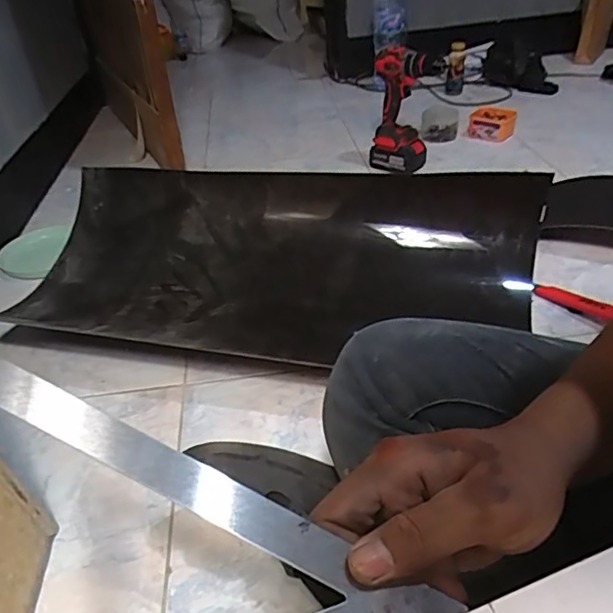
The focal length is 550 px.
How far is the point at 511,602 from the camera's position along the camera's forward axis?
0.774ft

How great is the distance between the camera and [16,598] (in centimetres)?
49.1

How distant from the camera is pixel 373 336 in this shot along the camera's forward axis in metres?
0.47

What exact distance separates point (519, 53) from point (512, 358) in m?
1.79

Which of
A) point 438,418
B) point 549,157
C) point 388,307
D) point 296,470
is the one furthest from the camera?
point 549,157

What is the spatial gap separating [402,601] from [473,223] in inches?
28.21

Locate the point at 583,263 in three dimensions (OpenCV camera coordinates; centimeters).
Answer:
(46.5, -7.1, 94.2)

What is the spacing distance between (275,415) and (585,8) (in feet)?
6.68

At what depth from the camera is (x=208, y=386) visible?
2.483 ft

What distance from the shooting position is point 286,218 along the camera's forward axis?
3.036ft

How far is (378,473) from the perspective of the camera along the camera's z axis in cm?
24.8

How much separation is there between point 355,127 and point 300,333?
103.6 cm

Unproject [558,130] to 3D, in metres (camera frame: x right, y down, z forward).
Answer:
(0.669, -0.467, 1.497)

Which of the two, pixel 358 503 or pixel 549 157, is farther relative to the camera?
pixel 549 157

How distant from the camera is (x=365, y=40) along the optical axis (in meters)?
2.02

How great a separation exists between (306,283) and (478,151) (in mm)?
779

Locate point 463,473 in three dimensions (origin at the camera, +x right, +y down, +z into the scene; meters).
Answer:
(0.071, 0.075, 0.249)

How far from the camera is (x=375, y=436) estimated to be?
1.361ft

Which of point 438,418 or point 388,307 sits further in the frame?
point 388,307

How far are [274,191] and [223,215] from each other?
3.97 inches

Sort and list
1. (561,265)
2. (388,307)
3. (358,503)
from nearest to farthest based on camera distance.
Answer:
(358,503), (388,307), (561,265)

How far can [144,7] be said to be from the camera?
1182 millimetres
